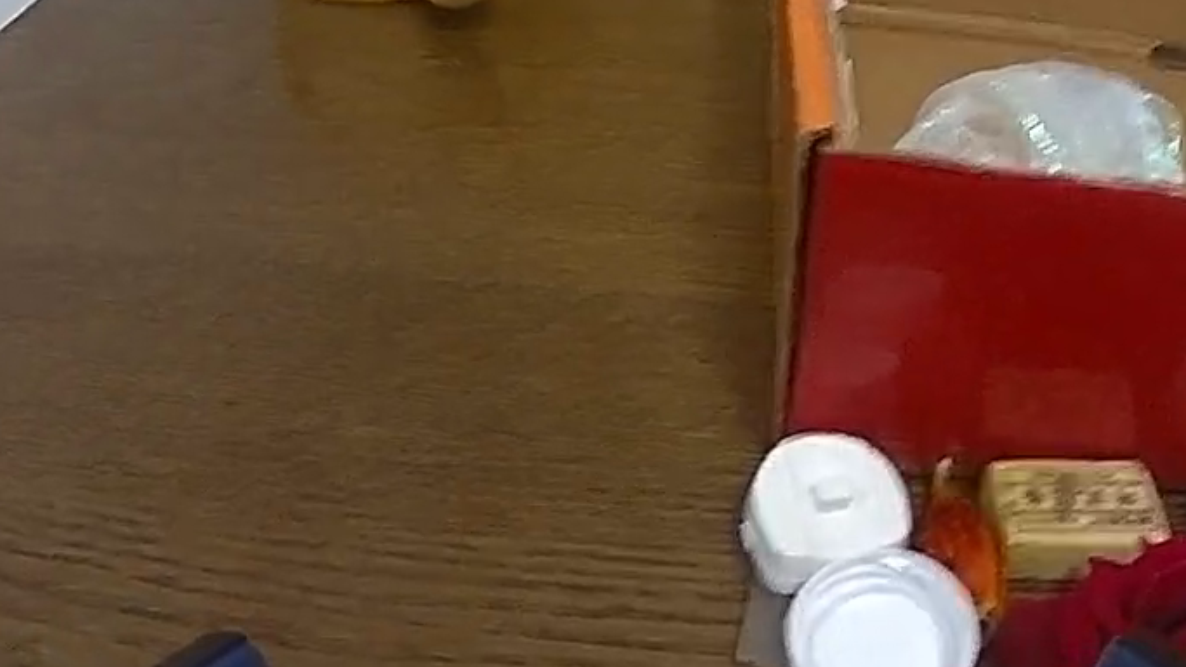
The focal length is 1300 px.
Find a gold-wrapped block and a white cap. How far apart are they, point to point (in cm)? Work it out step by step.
Gold-wrapped block: pixel (1073, 520), depth ≈ 22.5 cm
White cap: pixel (823, 509), depth ≈ 21.9 cm
Gap in the image plane ≈ 4.6 cm
Depth gap = 22.5 - 21.9 = 0.6 cm
Total distance = √(gap in the image plane² + depth gap²) = √(4.6² + 0.6²) = 4.6 cm
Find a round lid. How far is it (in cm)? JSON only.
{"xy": [881, 641], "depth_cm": 19.9}
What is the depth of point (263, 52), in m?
0.396
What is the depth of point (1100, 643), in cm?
18.4
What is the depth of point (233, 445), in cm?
24.9
